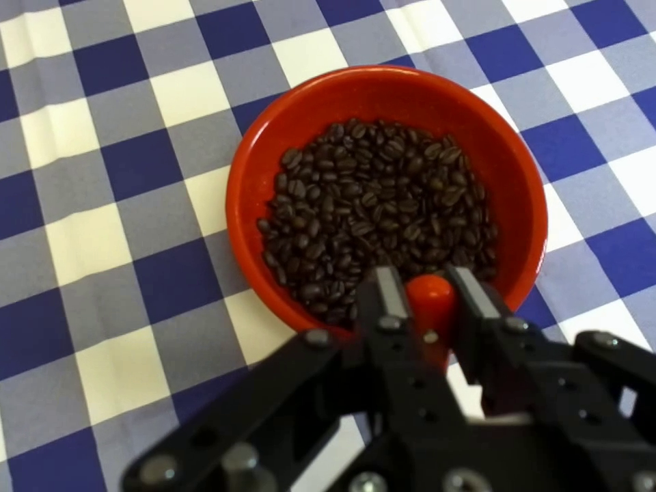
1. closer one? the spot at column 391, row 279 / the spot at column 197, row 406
The spot at column 391, row 279
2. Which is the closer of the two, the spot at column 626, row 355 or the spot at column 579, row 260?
The spot at column 626, row 355
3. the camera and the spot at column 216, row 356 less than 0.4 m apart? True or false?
True
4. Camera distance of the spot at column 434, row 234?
About 0.291 m
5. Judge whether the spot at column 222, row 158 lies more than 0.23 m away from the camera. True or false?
True
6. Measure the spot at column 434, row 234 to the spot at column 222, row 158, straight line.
About 0.145 m
